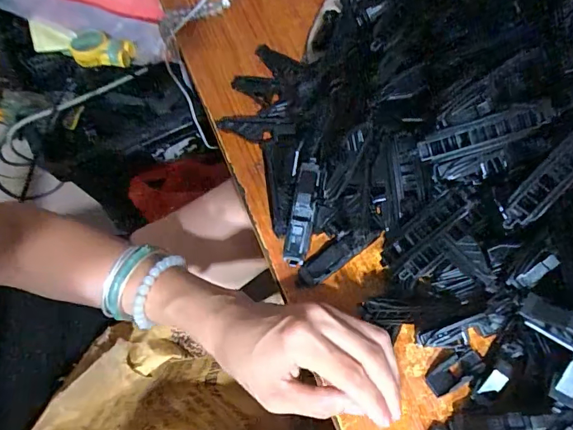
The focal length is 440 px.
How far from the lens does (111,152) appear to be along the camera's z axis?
0.798m

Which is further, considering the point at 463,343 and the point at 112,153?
the point at 112,153

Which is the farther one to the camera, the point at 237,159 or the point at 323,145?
the point at 237,159

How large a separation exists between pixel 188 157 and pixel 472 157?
660mm

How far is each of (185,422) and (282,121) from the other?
0.359m

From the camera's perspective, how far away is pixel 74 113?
79.1 cm

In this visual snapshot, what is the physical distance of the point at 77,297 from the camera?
1.129 ft

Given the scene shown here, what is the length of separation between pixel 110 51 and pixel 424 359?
0.763 metres

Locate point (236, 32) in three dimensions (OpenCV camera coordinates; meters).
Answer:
(-0.046, -0.172, 0.409)

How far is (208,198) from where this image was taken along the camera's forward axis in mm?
462

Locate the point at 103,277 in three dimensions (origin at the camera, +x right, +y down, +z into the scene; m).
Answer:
(-0.139, 0.047, 0.339)

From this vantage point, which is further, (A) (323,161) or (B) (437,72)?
(A) (323,161)

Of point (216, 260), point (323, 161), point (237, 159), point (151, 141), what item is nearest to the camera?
point (323, 161)

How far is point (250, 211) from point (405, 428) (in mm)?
194

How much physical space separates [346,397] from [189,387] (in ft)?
1.160

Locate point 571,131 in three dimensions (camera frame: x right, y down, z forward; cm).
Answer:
(17.1, -5.0, 25.4)

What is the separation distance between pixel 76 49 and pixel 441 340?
2.658 feet

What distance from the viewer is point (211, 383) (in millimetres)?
595

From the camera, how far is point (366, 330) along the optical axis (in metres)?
0.274

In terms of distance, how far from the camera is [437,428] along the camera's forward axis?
292 mm

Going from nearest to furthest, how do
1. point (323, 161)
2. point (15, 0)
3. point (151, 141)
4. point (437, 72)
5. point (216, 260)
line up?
point (437, 72)
point (323, 161)
point (216, 260)
point (151, 141)
point (15, 0)

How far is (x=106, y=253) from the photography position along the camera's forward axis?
1.141 feet

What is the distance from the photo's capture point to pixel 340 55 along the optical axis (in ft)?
1.168
